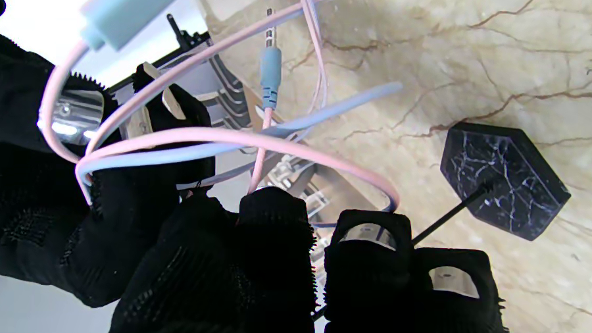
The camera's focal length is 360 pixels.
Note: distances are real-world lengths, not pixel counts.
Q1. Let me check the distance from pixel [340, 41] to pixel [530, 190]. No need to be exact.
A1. 22 cm

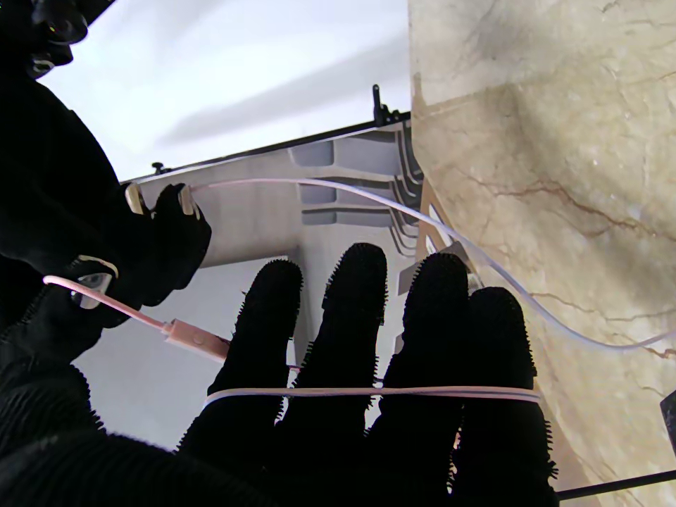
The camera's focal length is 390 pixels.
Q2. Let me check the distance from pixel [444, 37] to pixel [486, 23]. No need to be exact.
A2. 13 cm

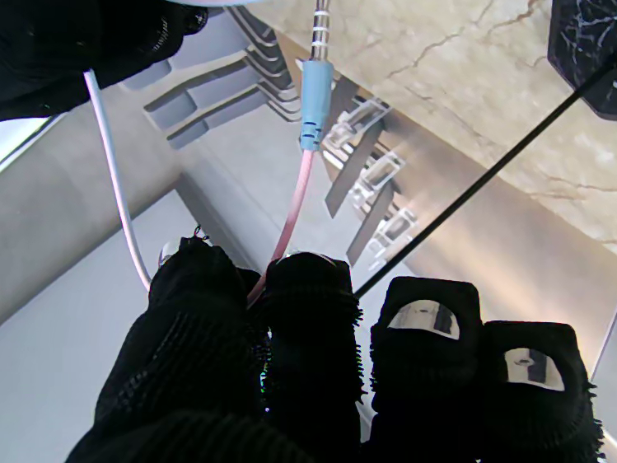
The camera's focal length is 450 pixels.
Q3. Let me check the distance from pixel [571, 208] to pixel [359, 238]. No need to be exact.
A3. 24 cm

